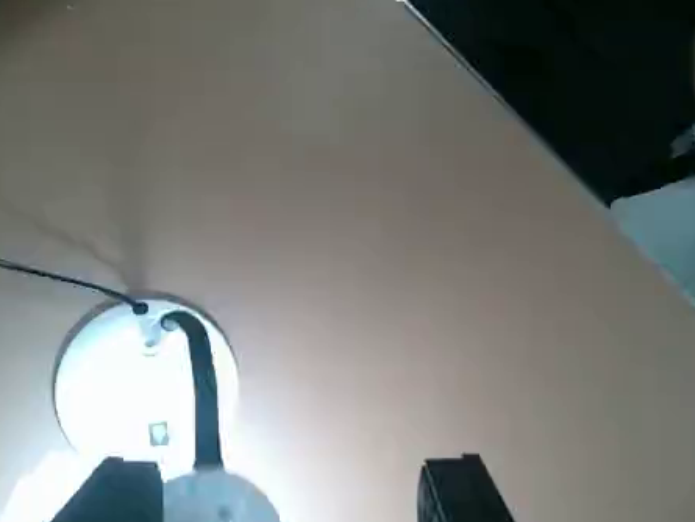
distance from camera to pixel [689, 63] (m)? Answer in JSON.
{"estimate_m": 0.803}
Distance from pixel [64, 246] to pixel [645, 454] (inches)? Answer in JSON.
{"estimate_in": 24.8}
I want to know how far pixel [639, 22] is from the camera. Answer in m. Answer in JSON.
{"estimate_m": 0.790}
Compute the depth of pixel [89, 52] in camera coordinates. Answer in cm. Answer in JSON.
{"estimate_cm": 53.8}
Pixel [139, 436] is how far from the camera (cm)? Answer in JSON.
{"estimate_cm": 46.6}
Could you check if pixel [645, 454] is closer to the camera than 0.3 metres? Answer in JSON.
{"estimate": false}
